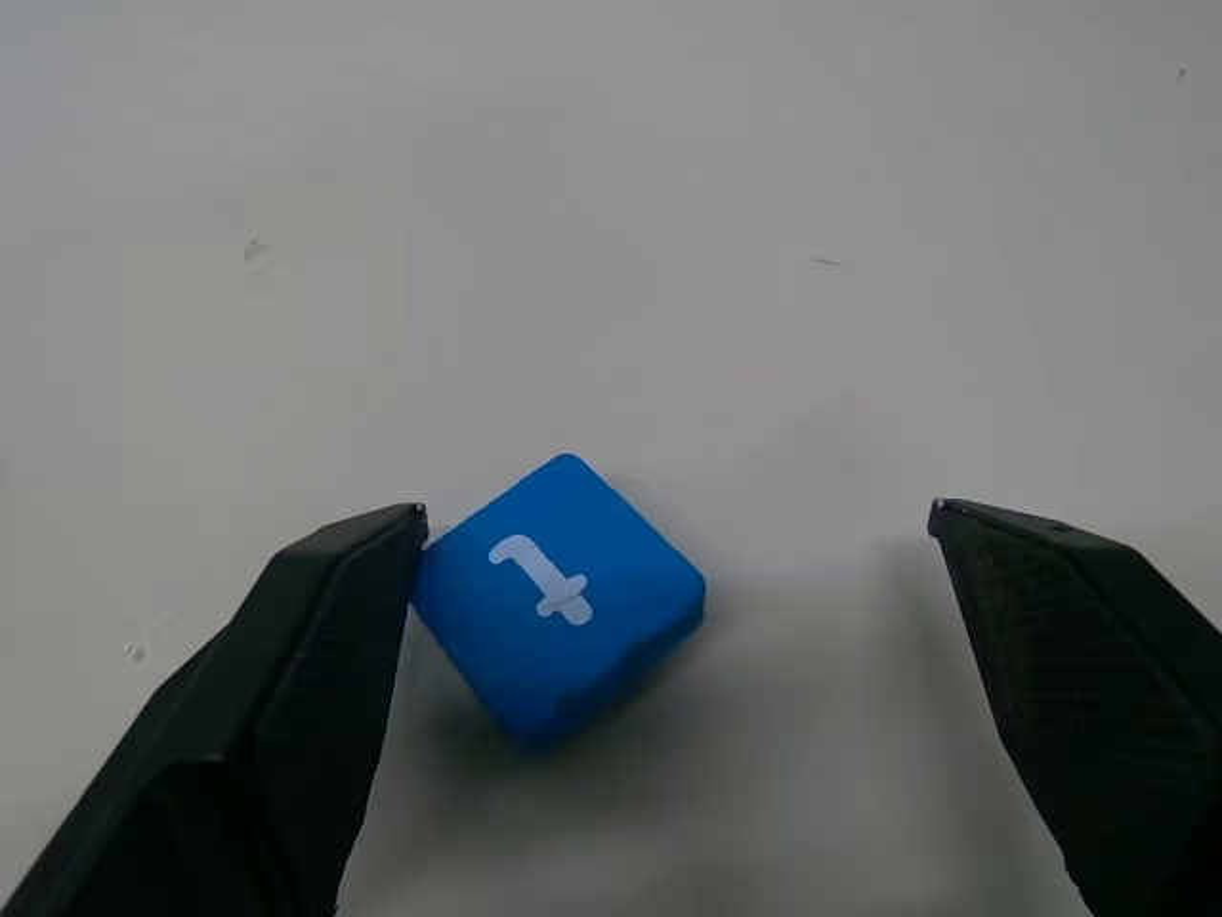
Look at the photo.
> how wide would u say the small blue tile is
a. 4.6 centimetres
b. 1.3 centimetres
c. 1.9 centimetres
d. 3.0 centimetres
d.
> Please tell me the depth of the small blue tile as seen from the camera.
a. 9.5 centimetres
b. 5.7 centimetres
a.
